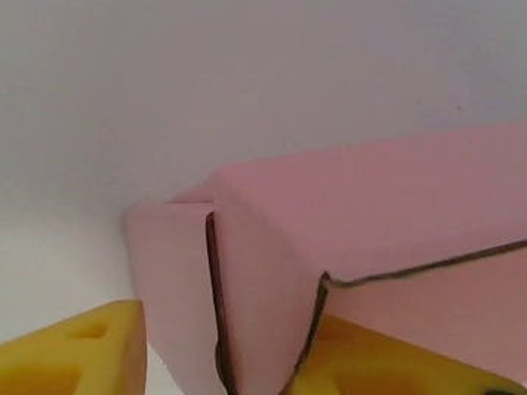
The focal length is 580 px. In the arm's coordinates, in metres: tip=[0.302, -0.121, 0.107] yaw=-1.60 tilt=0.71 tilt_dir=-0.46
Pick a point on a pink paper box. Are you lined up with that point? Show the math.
Pink paper box: pixel (449, 235)
Where the gripper would land, going straight down: (218, 332)
Error right in the picture ≈ 0.020 m
Error up in the picture ≈ 0.016 m
Picture right, in the arm's axes = (cos(yaw), sin(yaw)) = (cos(-1.60), sin(-1.60)) = (-0.029, -1.000)
Picture up, in the arm's axes = (-sin(yaw), cos(yaw)) = (1.000, -0.029)
Move = error right × picture right + error up × picture up = 0.020 × (-0.029, -1.000) + 0.016 × (1.000, -0.029) = (0.015, -0.020) m
Goal = tip + move = (0.302, -0.121) + (0.015, -0.020) = (0.317, -0.141) m
Length of the move = √(0.015² + (-0.020)²) = 0.025 m
Lined up (within 0.02 m)? 0.025 ≥ 0.02, so no
